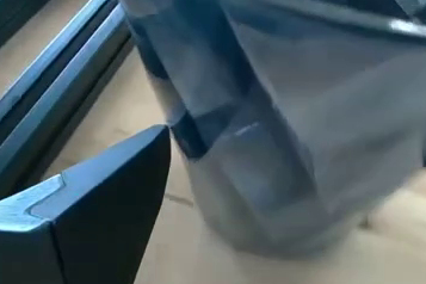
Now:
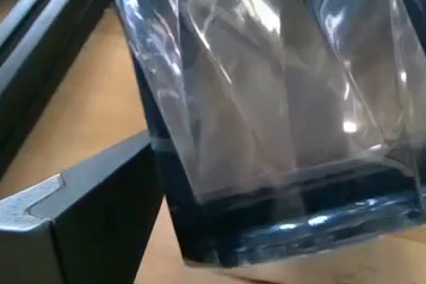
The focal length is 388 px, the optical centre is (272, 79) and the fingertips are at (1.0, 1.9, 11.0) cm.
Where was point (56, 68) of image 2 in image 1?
[120, 53]
